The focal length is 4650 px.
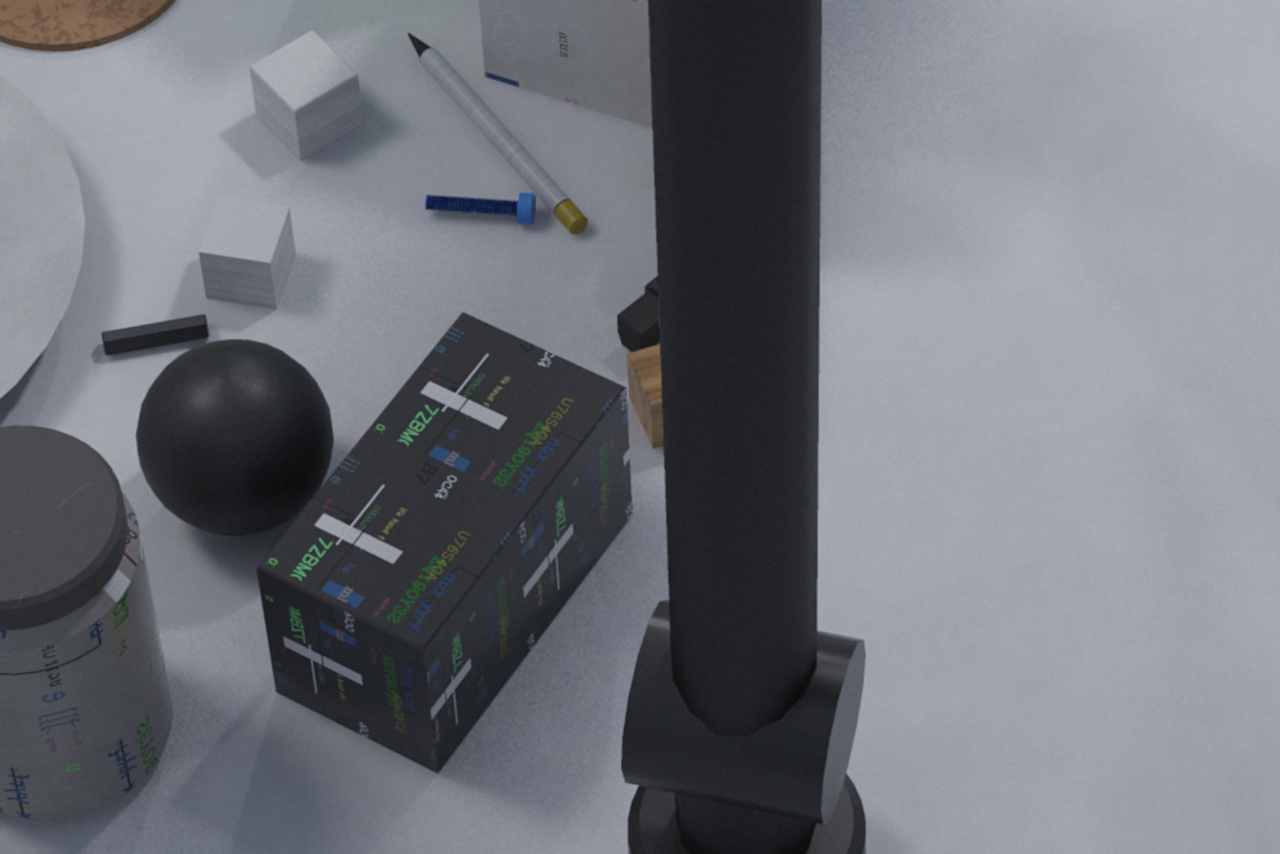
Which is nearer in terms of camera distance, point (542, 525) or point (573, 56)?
point (542, 525)

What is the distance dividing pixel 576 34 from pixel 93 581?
336mm

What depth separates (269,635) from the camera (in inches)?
59.93

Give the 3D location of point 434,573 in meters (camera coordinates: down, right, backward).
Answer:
(0.047, -0.066, -1.489)

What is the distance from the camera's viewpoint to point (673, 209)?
121.8 centimetres

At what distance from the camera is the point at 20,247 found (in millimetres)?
1655

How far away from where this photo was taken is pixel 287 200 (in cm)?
168.2

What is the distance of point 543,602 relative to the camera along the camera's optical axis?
1.55 m

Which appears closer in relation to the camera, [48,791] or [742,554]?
[742,554]

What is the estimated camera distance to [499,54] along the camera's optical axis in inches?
66.98

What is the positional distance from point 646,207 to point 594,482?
16.4cm

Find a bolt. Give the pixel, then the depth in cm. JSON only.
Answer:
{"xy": [487, 206], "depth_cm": 166.8}

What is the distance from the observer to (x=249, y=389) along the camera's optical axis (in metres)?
1.55

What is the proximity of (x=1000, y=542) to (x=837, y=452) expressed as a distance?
0.07 meters

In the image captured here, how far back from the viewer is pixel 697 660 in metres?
1.37

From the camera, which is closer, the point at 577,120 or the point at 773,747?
the point at 773,747

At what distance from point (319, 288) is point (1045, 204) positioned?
10.31 inches

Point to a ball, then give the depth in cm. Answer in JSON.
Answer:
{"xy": [234, 437], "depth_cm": 154.1}

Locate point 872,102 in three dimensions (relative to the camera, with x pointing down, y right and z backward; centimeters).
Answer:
(-11.9, 8.5, -170.3)
